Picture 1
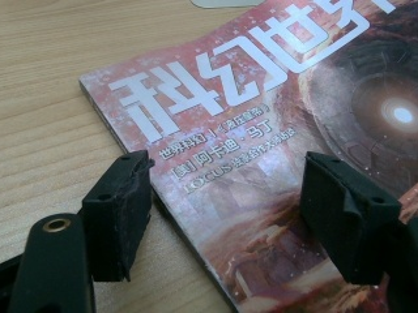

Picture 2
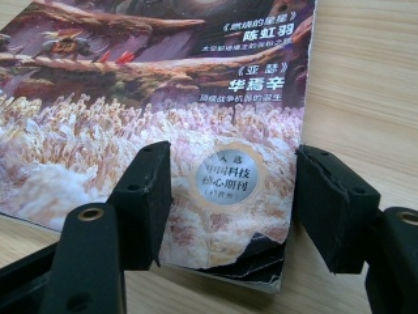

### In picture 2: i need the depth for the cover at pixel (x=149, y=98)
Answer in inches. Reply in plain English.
That's 5.4 inches.

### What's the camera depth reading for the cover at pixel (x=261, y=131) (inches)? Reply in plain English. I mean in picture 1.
4.6 inches, roughly.

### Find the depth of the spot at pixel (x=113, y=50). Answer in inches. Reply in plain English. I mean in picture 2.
Close to 6.7 inches.

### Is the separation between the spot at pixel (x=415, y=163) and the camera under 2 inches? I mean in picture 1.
no

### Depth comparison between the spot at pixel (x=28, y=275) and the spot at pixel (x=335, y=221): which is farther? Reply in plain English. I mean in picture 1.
the spot at pixel (x=335, y=221)

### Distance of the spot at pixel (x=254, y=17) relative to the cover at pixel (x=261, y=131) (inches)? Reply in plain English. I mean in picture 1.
Approximately 3.6 inches.

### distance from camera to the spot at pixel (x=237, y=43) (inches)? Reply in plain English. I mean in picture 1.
That's 6.3 inches.

